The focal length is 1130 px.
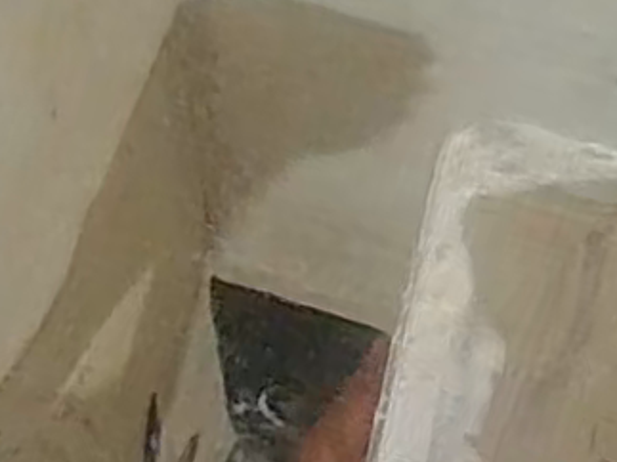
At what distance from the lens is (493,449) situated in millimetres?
440

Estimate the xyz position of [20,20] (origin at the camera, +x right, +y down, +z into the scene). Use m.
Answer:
(-0.128, -0.094, 0.498)

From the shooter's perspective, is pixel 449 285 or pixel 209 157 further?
pixel 209 157

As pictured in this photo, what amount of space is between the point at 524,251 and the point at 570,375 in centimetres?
6.7

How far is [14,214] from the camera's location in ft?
1.828

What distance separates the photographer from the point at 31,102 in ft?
1.756

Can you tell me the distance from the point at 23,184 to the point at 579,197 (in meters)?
0.268

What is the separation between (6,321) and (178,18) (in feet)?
0.738

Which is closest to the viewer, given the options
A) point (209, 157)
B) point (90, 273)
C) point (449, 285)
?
point (449, 285)

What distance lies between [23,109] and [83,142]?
0.288ft

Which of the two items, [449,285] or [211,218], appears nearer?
[449,285]

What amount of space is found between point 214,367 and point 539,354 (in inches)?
28.23

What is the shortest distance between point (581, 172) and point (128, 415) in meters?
0.533

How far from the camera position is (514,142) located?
46.4 centimetres

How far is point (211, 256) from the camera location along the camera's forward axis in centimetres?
97.2

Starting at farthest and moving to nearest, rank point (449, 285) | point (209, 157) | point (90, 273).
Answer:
point (209, 157), point (90, 273), point (449, 285)

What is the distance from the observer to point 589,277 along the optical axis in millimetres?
460

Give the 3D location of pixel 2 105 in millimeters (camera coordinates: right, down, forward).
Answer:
(-138, -57, 506)

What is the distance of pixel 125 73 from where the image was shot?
64.7cm

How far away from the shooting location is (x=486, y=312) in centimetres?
47.2

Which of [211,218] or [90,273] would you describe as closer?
[90,273]

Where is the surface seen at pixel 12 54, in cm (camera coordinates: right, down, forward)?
(-13.3, -7.9, 50.1)

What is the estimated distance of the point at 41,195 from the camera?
585mm
